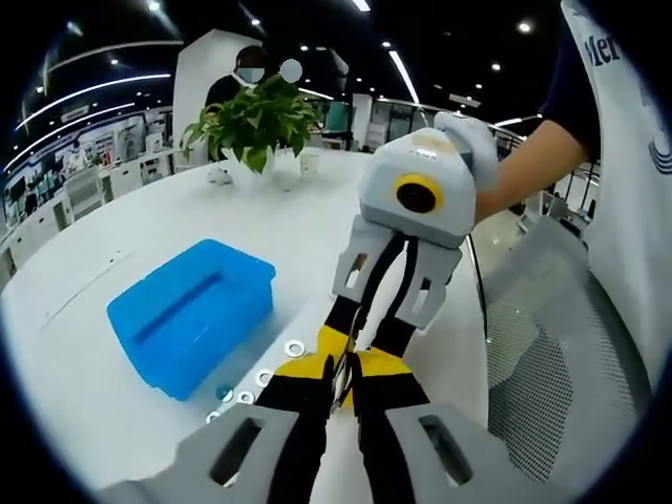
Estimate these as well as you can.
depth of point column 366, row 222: 0.162 m
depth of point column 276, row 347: 0.198 m
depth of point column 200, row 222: 0.404 m
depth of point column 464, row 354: 0.203 m
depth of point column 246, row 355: 0.184 m
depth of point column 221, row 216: 0.434 m
